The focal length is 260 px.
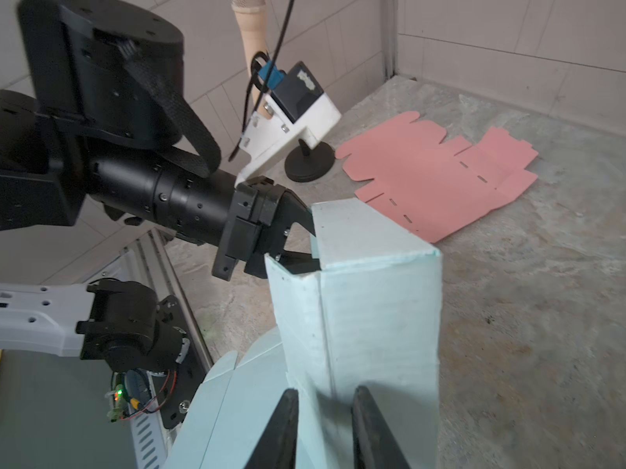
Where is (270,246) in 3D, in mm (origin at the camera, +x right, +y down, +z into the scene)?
(-33, 10, 206)

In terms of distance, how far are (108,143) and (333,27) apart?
62.3 centimetres

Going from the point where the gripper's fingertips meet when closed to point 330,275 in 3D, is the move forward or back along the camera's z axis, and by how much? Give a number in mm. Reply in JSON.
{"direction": "back", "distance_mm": 17}

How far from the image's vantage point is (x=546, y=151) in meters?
0.450

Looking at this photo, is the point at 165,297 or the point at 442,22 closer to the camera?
the point at 165,297

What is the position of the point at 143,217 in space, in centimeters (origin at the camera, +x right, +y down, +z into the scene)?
(-12.9, -1.1, 20.6)

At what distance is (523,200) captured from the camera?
40.8 centimetres

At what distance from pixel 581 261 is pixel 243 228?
430 millimetres

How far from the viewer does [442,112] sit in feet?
1.918

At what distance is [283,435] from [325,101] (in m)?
0.189

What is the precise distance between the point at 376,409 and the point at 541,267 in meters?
0.391

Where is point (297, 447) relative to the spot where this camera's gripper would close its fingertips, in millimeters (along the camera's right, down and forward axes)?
(-9, 39, 30)

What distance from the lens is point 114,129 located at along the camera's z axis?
6.63 inches

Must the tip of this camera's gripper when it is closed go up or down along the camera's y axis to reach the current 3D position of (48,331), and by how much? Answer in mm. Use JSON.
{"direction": "down", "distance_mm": 34}

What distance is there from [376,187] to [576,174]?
1.015 ft

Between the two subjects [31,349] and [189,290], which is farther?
[189,290]

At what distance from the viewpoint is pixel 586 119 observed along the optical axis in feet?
1.559

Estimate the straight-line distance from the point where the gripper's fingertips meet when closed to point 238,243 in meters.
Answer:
0.117

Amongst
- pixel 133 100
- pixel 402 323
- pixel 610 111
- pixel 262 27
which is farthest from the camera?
pixel 610 111

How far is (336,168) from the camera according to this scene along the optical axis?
572 mm

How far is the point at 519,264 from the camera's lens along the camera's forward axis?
35.2cm

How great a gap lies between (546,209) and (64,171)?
0.549 metres

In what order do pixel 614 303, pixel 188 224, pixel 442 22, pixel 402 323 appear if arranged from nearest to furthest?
pixel 402 323
pixel 188 224
pixel 614 303
pixel 442 22

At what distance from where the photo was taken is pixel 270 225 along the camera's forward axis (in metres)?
0.185

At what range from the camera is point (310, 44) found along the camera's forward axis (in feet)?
2.071

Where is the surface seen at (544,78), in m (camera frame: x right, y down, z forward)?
(0.430, -0.270, 0.498)

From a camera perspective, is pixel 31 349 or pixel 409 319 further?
pixel 31 349
